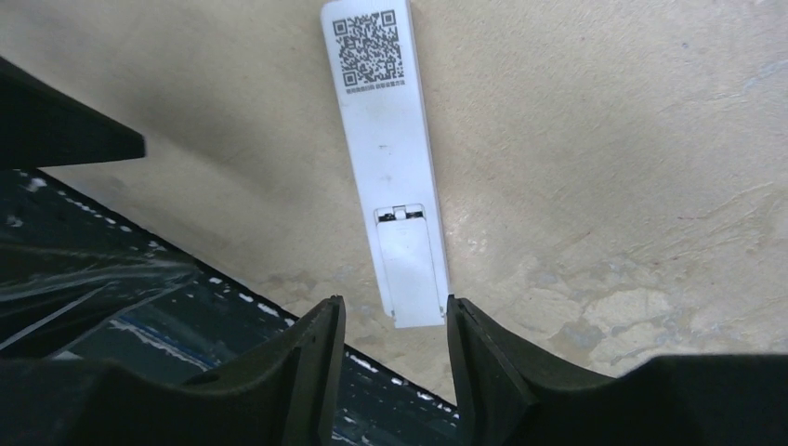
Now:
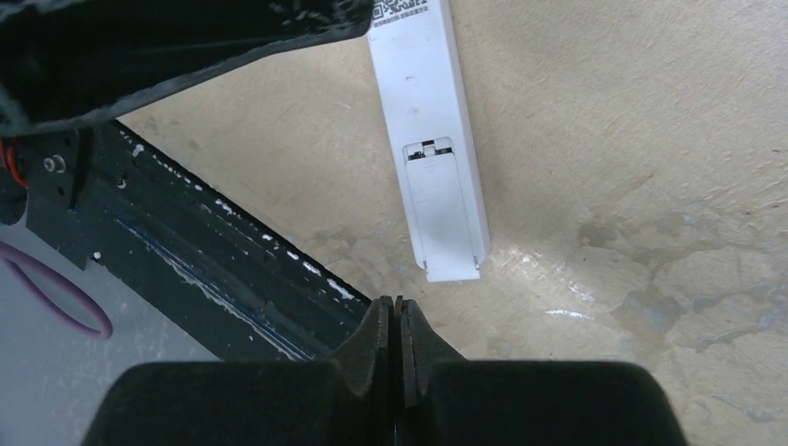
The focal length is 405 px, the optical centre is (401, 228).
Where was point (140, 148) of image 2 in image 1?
[40, 182]
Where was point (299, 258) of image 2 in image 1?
[253, 300]
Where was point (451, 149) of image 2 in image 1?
[421, 213]
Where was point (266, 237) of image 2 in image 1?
[214, 280]
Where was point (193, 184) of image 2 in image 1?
[118, 225]
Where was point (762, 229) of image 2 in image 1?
[665, 275]
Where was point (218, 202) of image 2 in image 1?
[153, 244]
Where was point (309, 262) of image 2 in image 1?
[265, 303]
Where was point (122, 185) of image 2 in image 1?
[17, 224]
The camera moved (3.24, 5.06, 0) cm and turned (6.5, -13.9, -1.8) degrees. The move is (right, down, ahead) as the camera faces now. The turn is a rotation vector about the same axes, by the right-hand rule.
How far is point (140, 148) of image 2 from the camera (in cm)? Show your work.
In image 1: (40, 182)
Lens distortion: small
Corrected for the turn = (40, 182) rotated by (-6.5, 13.9, 1.8) degrees = (190, 224)
Disparity in y = 224 - 148 = 76 px
Pixels from centre = 224 - 228 = -4 px
Depth = (focal length * move down - pixels from centre * move ahead) / disparity = (405 * 5.06 - (-4) * 0) / 76 = (2049.3 - 0) / 76 = 2049.3 / 76 = 27.0 cm
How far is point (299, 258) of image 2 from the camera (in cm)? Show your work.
In image 1: (253, 300)
Lens distortion: small
Corrected for the turn = (253, 300) rotated by (-6.5, 13.9, 1.8) degrees = (352, 340)
Disparity in y = 340 - 258 = 82 px
Pixels from centre = 340 - 228 = 112 px
Depth = (focal length * move down - pixels from centre * move ahead) / disparity = (405 * 5.06 - 112 * 0) / 82 = (2049.3 - 0) / 82 = 2049.3 / 82 = 25.0 cm
